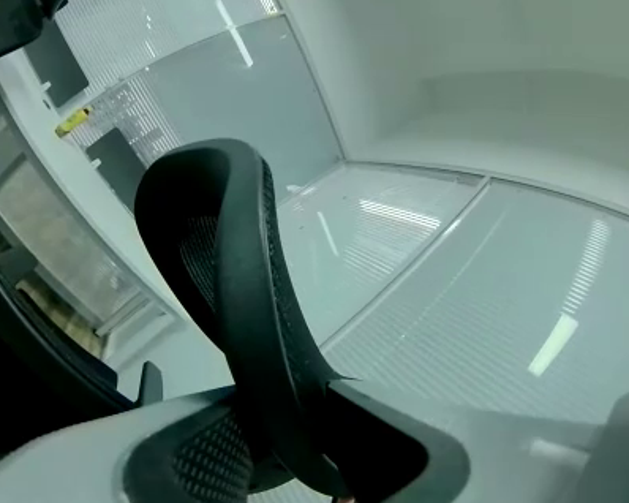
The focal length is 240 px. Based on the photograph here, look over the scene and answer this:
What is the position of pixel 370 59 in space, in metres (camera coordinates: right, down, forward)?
(0.551, -1.810, 1.916)

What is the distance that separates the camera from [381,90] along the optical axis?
210.2 cm

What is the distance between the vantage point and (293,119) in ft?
5.697

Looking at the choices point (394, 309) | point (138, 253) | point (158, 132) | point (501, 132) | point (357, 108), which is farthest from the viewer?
point (357, 108)

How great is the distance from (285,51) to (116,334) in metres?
2.419

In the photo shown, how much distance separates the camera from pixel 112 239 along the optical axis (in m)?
0.837

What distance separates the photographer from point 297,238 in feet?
4.585

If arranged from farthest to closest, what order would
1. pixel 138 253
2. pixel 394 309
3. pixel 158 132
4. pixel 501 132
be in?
pixel 501 132
pixel 158 132
pixel 138 253
pixel 394 309

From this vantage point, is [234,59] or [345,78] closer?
[234,59]

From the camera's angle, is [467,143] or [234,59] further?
[467,143]

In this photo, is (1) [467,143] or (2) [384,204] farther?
(1) [467,143]

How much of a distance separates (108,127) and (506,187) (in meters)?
2.281

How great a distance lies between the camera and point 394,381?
0.627 metres

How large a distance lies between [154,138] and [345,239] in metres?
1.322

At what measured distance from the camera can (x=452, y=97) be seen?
2.196 m

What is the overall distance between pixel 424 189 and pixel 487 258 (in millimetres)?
651

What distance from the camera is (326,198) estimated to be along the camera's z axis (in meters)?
1.673

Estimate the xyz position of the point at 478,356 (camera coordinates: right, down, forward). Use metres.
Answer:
(0.484, 0.299, 0.592)

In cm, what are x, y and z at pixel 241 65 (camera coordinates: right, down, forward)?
(-47.9, -129.2, 137.9)

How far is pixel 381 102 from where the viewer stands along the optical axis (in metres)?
2.144

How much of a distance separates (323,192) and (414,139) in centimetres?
101.0

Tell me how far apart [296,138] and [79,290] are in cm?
197.0

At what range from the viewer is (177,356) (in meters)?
0.968
